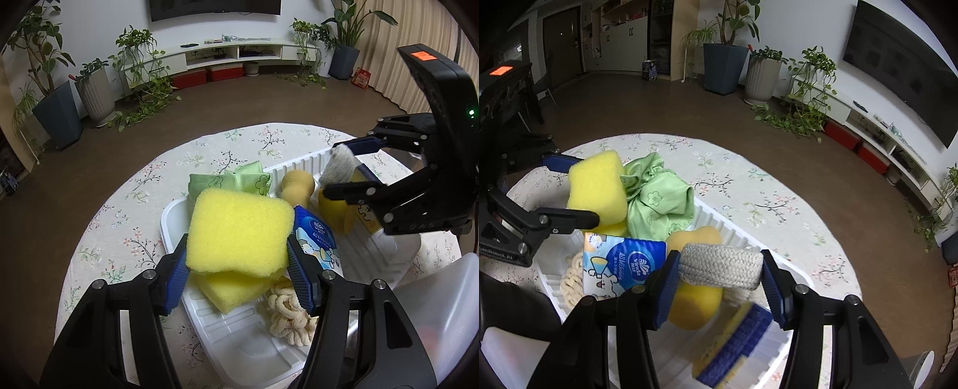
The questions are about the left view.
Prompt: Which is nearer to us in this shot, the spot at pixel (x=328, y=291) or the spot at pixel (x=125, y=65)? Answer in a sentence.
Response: Of the spot at pixel (x=328, y=291) and the spot at pixel (x=125, y=65), the lower depth value goes to the spot at pixel (x=328, y=291).

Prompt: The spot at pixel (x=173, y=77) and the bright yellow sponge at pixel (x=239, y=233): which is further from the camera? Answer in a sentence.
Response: Of the pair the spot at pixel (x=173, y=77) and the bright yellow sponge at pixel (x=239, y=233), the one farther out is the spot at pixel (x=173, y=77).

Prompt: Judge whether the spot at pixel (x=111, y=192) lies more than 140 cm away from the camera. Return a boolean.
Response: False

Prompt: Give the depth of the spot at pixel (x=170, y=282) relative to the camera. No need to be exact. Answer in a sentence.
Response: The spot at pixel (x=170, y=282) has a depth from the camera of 7 cm.

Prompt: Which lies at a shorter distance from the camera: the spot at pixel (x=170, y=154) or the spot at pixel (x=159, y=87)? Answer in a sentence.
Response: Out of the spot at pixel (x=170, y=154) and the spot at pixel (x=159, y=87), closest to the camera is the spot at pixel (x=170, y=154).

